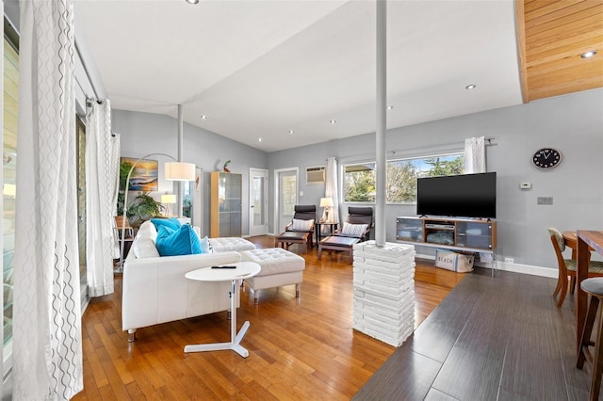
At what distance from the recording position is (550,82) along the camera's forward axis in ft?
11.1

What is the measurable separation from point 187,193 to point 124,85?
2886 millimetres

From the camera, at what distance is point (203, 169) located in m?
6.69

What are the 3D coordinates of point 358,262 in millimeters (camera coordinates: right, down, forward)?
(520, 563, 2361)

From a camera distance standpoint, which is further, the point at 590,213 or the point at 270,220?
the point at 270,220

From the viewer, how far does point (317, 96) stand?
14.0 ft

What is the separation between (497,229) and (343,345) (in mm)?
3625

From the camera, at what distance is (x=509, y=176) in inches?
161

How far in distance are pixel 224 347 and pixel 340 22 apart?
10.2ft

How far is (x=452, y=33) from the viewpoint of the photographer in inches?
104

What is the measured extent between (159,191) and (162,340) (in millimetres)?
4442

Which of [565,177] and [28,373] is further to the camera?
[565,177]

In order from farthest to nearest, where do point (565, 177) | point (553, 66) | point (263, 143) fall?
point (263, 143)
point (565, 177)
point (553, 66)

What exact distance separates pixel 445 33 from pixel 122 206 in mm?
5945

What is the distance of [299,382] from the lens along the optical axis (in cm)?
165

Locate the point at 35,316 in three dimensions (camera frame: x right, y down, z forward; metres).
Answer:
(-1.21, 0.53, 1.17)

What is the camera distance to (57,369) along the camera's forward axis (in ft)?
4.16

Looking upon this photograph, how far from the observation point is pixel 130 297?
206 centimetres

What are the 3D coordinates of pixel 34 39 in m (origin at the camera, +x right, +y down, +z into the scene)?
(-1.25, -0.75, 1.21)

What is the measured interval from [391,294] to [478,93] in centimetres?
342

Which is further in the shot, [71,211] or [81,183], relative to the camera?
[81,183]

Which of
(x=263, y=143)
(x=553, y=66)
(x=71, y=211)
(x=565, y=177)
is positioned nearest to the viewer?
(x=71, y=211)

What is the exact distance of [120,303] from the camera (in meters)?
2.89
